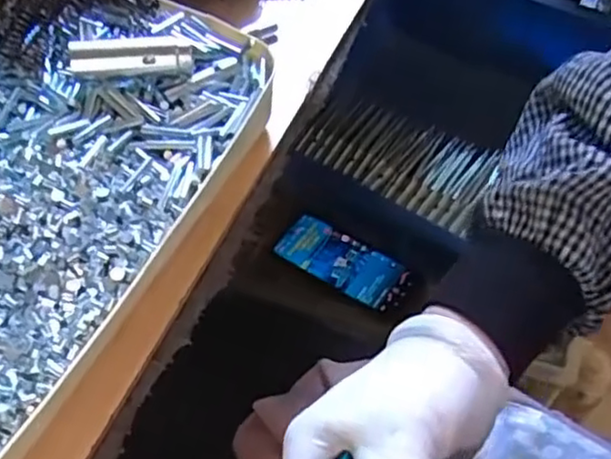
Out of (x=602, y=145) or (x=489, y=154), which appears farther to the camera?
(x=489, y=154)

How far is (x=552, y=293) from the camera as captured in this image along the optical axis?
1.067 feet

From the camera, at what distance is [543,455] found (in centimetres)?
45.3

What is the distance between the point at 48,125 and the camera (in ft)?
1.223

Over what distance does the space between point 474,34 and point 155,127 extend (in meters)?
0.559

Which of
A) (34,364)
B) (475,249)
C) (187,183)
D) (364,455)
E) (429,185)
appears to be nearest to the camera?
(364,455)

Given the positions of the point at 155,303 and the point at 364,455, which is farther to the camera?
the point at 155,303

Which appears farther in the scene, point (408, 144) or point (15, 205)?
point (408, 144)

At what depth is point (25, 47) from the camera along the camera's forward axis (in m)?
0.416

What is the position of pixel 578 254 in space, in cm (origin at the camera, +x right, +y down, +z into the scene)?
(12.3, 1.1, 31.0)

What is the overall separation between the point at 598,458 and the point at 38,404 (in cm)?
36.3

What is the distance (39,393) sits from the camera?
0.933 ft

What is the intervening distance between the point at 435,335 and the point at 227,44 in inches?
9.26

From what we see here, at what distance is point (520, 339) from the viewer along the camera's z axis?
0.331 metres

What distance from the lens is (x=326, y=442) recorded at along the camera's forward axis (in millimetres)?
281

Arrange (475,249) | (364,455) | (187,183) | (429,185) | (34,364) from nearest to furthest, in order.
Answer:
(364,455) < (34,364) < (475,249) < (187,183) < (429,185)

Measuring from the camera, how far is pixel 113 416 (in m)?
0.328

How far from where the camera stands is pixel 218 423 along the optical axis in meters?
0.623

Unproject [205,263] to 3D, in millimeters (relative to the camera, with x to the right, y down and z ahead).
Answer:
(-59, 20, 385)

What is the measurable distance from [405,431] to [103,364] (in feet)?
0.540

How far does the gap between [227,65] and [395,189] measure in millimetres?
345

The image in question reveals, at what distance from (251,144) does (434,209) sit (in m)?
0.335

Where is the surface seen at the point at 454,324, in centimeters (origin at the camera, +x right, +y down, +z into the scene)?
(6.6, 4.2, 30.2)
